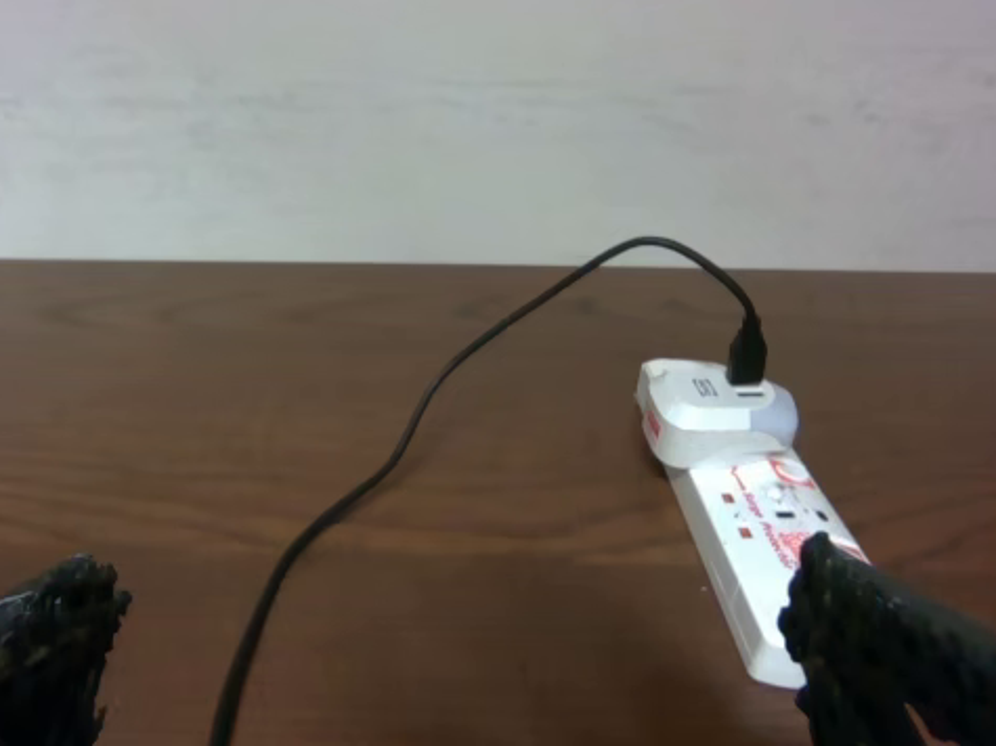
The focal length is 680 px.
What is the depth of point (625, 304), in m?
0.544
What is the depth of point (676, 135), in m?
0.563
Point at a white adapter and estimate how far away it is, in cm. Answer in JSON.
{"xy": [722, 428], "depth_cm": 32.8}
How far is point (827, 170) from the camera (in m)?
0.574
